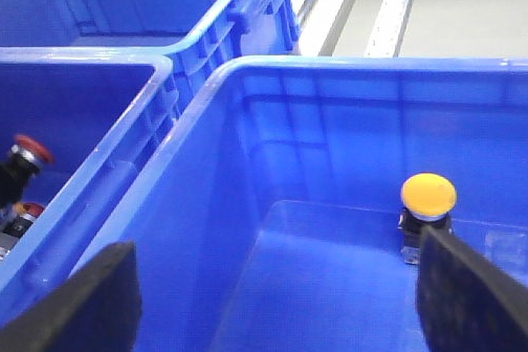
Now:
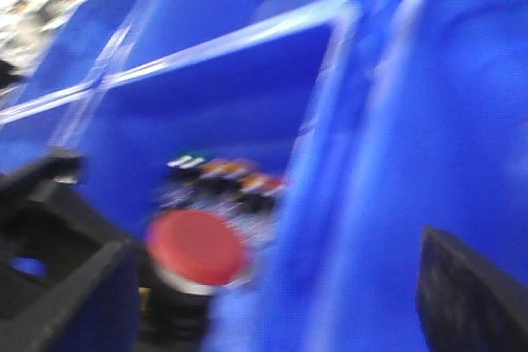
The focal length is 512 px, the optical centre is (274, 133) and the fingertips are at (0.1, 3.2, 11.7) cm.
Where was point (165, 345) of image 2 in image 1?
out of view
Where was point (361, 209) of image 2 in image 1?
[120, 232]
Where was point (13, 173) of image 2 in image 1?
out of view
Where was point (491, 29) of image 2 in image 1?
[278, 114]
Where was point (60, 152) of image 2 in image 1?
out of view
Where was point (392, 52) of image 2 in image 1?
[196, 104]
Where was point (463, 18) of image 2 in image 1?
[260, 97]
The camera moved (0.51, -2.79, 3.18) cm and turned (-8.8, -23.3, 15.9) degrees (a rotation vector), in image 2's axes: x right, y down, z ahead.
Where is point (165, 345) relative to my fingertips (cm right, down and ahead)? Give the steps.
Same point in image 1: out of view, so can't triangulate
Depth by eye: about 19.0 cm
Right of the camera = (x - centre x) * depth / focal length = (165 - 274) * 19.0 / 512 = -4.0 cm
Down from the camera = (y - centre y) * depth / focal length = (345 - 133) * 19.0 / 512 = 7.9 cm
From the fingertips = (right, down, depth) - fingertips = (-4.0, 7.9, 19.0) - (0.1, 3.2, 11.7) = (-4.1, 4.7, 7.3) cm
If I closed now, would that point be between the fingertips? no
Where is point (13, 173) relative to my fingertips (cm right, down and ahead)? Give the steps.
Same point in image 1: out of view, so can't triangulate
Depth by eye: about 22.8 cm
Right of the camera = (x - centre x) * depth / focal length = (13 - 274) * 22.8 / 512 = -11.6 cm
Down from the camera = (y - centre y) * depth / focal length = (173 - 133) * 22.8 / 512 = 1.8 cm
From the fingertips = (right, down, depth) - fingertips = (-11.6, 1.8, 22.8) - (0.1, 3.2, 11.7) = (-11.7, -1.4, 11.1) cm
If I closed now, would that point be between the fingertips? no
